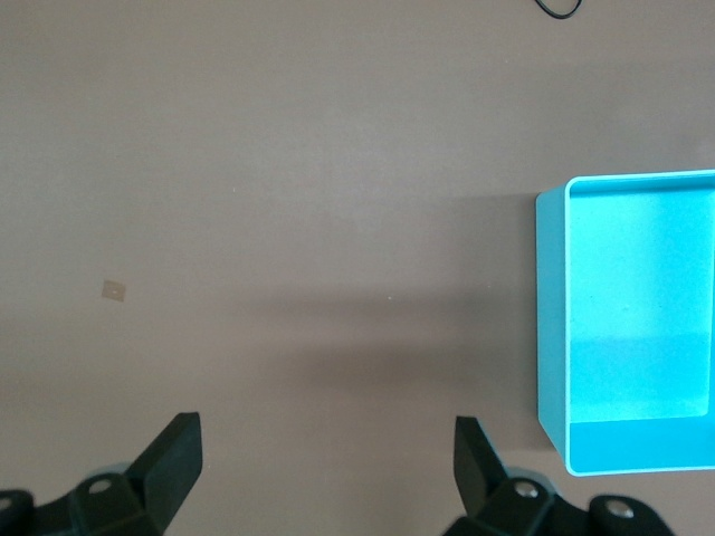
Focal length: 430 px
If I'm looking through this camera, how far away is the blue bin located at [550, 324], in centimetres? Approx. 50.2 cm.
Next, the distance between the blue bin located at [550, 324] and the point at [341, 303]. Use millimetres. Approx. 251 mm.
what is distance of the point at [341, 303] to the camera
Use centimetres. Approx. 54.8 cm.
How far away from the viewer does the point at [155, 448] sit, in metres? Approx. 0.124 m.
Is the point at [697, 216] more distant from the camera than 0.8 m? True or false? False.
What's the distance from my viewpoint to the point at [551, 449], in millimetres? Approx. 566 mm.
